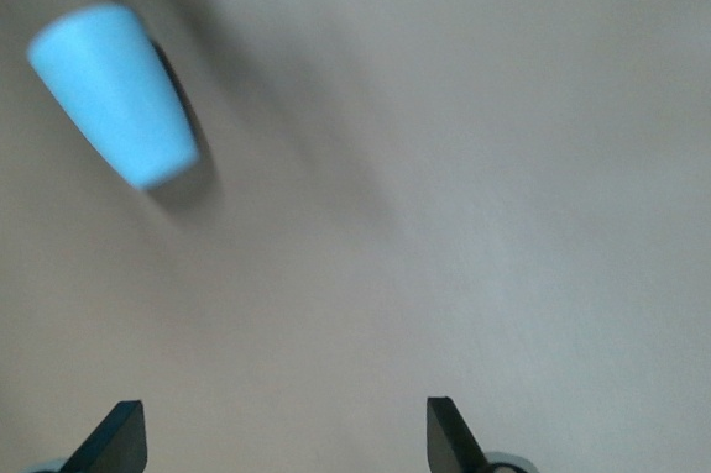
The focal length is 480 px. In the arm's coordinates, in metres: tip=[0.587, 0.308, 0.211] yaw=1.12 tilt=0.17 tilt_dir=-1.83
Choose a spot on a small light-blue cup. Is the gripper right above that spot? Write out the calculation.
Small light-blue cup: at (94, 57)
Where the gripper would land: (345, 271)
Error right in the image ≈ -0.155 m
Error up in the image ≈ 0.151 m
Image right, in the arm's axes = (cos(yaw), sin(yaw)) = (cos(1.12), sin(1.12)) = (0.436, 0.900)
Image up, in the arm's axes = (-sin(yaw), cos(yaw)) = (-0.900, 0.436)
Move = error right · image right + error up · image up = -0.155 · (0.436, 0.900) + 0.151 · (-0.900, 0.436) = (-0.203, -0.074) m
New position = tip + move = (0.587, 0.308) + (-0.203, -0.074) = (0.384, 0.234) m
Length of the move = √((-0.203)² + (-0.074)²) = 0.216 m
Lined up (within 0.02 m)? 0.216 ≥ 0.02, so no
